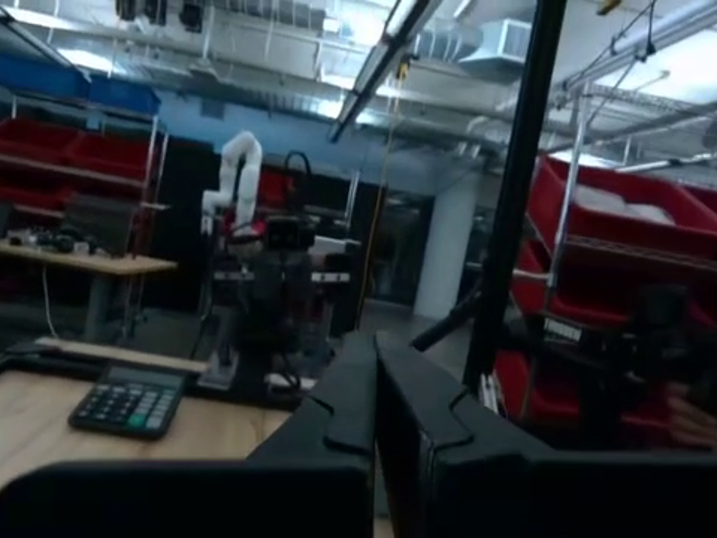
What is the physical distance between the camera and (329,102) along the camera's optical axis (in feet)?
14.14

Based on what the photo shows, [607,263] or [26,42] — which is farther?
[26,42]

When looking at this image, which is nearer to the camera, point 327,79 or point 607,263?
point 607,263

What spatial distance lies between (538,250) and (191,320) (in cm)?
291.3

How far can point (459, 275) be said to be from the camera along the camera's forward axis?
4.62m

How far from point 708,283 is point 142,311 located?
10.893ft

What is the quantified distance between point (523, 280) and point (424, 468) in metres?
1.68

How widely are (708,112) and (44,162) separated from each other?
4444 millimetres

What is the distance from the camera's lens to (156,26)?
3.67 m

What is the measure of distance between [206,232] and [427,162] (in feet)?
8.15

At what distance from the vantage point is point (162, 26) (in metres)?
3.66

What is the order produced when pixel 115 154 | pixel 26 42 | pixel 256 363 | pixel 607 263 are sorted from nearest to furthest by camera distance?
pixel 256 363 < pixel 607 263 < pixel 115 154 < pixel 26 42

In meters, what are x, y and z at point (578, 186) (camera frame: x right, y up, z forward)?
(0.687, 0.260, 1.572)

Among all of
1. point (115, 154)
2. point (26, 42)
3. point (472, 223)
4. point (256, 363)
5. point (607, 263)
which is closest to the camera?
point (256, 363)

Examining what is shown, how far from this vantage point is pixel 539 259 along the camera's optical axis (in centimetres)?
161.9

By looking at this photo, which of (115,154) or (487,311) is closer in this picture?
(487,311)

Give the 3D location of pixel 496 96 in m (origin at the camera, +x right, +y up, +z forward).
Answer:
(1.101, 1.384, 3.978)

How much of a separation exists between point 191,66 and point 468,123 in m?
2.41

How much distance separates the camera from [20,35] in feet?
11.63

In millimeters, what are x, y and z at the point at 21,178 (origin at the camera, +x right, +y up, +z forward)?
(-2314, 623, 3130)

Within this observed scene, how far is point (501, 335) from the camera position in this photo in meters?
0.81

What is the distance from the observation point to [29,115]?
330.2 cm

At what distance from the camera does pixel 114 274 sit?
2.38m
